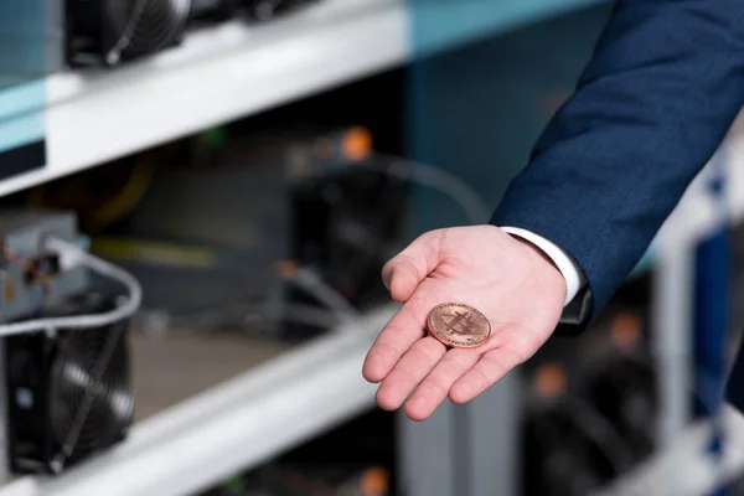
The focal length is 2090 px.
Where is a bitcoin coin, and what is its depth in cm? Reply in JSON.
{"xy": [458, 325], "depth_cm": 132.2}
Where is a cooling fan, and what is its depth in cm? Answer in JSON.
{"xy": [67, 391], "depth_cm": 146.1}
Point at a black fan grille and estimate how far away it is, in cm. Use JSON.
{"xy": [89, 389], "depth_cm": 147.9}
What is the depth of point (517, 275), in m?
1.396
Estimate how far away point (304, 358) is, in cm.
175.5
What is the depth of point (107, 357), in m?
1.493
